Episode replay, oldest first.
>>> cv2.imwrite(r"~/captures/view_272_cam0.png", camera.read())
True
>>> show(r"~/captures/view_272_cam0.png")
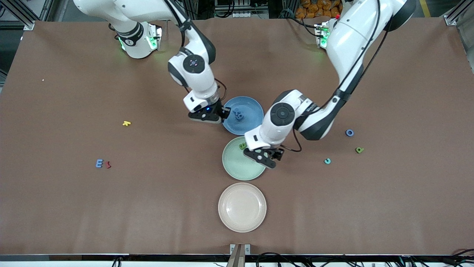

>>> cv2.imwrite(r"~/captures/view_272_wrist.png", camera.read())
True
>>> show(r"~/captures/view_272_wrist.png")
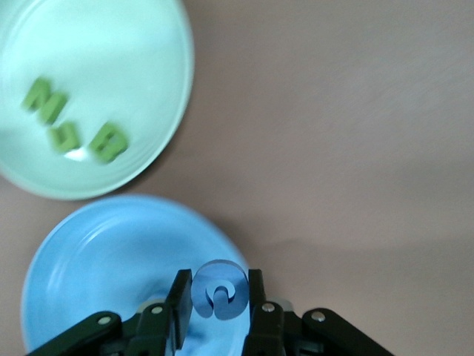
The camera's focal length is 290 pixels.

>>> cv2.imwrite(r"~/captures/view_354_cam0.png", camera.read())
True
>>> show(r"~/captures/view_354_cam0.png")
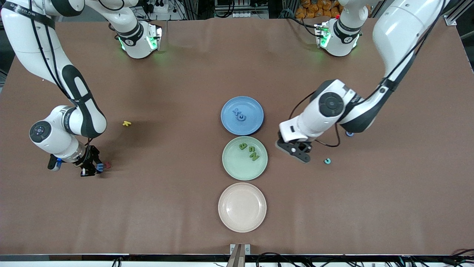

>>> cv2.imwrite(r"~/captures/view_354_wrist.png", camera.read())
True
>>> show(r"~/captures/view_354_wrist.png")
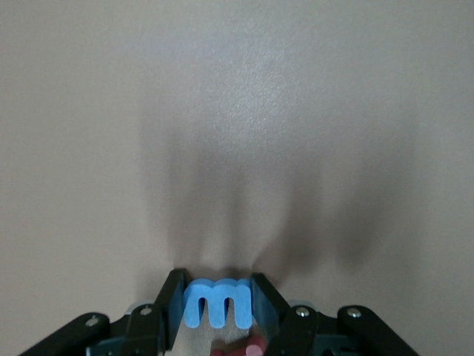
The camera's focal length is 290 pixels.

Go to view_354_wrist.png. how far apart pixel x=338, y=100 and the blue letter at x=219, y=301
About 0.117 m.
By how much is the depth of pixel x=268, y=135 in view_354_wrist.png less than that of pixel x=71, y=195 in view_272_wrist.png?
0.098 m.
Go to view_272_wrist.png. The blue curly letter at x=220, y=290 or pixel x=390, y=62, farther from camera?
Pixel x=390, y=62.
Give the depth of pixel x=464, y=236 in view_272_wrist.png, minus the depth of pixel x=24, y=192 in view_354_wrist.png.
0.053 m.
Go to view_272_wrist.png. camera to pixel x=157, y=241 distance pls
About 0.250 m.
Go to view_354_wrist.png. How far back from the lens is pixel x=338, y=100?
About 0.139 m.
